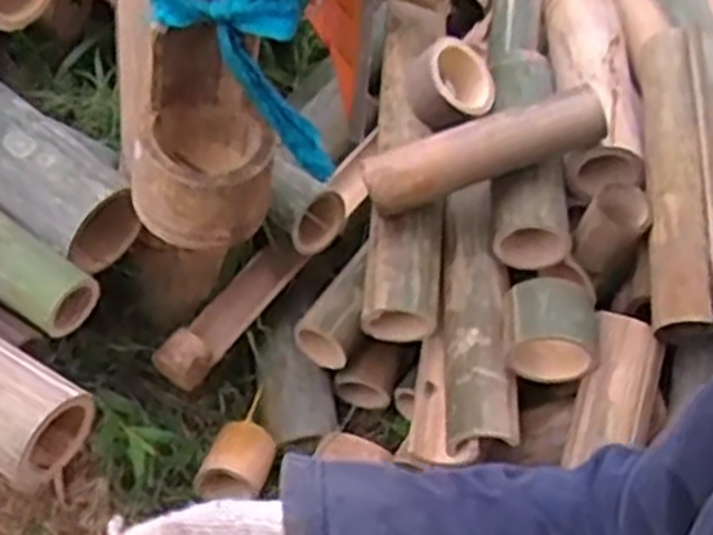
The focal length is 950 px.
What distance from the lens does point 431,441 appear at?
0.788 m

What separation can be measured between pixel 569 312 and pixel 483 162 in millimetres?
150

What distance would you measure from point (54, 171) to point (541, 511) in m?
0.426

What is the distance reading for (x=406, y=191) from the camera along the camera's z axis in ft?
2.673

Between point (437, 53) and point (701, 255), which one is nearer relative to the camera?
point (701, 255)

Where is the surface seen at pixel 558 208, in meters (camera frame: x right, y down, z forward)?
(0.176, -0.051, 0.823)

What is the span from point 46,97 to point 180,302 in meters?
0.293

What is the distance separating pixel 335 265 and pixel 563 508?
0.558m

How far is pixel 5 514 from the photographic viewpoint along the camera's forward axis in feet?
2.630

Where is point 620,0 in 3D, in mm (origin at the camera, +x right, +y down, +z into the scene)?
(286, -289, 1027)

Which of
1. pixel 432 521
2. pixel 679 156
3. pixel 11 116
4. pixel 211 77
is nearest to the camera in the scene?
pixel 432 521

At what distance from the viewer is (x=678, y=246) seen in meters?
0.771

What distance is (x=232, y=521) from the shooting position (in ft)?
1.543

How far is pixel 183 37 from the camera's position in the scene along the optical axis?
567mm

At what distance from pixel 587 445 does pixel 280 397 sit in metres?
0.273

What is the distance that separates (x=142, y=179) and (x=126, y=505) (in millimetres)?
350

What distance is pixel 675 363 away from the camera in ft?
2.782

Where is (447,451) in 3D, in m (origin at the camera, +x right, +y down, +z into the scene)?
(0.075, 0.150, 0.778)

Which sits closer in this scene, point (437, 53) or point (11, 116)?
point (11, 116)

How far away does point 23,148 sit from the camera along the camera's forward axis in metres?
0.710

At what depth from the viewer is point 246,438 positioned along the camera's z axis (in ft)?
2.769

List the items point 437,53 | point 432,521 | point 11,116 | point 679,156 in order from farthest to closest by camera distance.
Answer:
1. point 437,53
2. point 679,156
3. point 11,116
4. point 432,521

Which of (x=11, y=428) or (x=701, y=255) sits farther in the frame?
(x=701, y=255)
